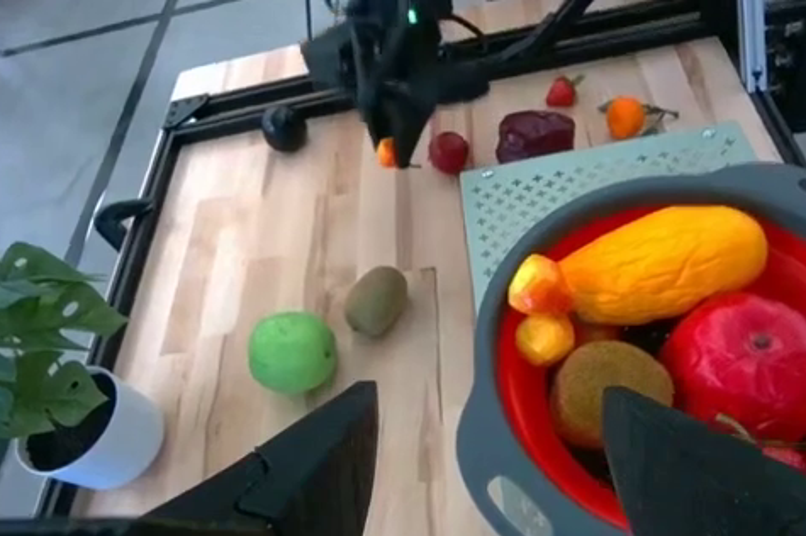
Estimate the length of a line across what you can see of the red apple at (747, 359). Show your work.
True span ≈ 6.0 cm
Edge pixels: (728, 416), (768, 299)
Span in the image = √((768 - 728)² + (416 - 299)²) = 124 px
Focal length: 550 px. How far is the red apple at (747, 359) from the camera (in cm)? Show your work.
Distance = focal length · true span / span in the image = 550 · 6.0 / 124 = 26.6 cm
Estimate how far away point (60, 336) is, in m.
0.392
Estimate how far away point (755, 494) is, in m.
0.064
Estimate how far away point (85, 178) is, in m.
2.237
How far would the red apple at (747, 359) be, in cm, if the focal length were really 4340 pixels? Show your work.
Distance = focal length · true span / span in the image = 4340 · 6.0 / 124 = 210.0 cm
